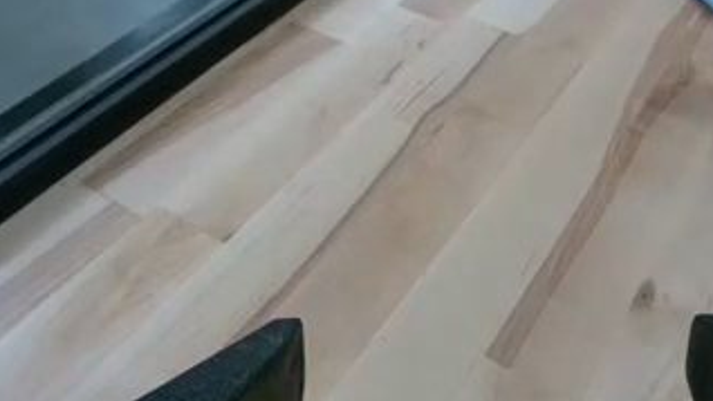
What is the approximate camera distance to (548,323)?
31.3 centimetres

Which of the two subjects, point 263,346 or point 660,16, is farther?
point 660,16

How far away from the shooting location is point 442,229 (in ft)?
1.157

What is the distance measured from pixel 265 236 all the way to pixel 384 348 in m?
0.085

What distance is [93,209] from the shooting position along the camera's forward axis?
0.371 meters

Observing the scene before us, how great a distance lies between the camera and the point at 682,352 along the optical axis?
0.299 meters

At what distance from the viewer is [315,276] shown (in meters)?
0.337

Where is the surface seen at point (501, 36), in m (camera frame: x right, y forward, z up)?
(0.093, 0.461, 0.105)

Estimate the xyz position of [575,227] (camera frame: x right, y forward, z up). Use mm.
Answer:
(108, 350, -13)

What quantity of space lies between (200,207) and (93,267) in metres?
0.057

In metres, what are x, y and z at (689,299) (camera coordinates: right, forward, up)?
(0.152, 0.317, -0.045)

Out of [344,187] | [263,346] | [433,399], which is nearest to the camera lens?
[263,346]

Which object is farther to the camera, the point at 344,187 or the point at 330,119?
the point at 330,119

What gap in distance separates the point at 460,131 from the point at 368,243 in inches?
3.72

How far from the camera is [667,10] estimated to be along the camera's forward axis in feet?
1.575

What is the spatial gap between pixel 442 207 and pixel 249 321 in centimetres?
11.0

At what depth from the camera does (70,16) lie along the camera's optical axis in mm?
2187

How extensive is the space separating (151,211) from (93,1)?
2.072m

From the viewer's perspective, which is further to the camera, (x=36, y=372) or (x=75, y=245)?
(x=75, y=245)

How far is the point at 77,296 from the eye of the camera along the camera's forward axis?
33.5 centimetres

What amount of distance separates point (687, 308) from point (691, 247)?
0.123ft

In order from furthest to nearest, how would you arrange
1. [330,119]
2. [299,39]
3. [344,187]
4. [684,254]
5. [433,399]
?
[299,39] → [330,119] → [344,187] → [684,254] → [433,399]

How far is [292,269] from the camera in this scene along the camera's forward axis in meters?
0.340
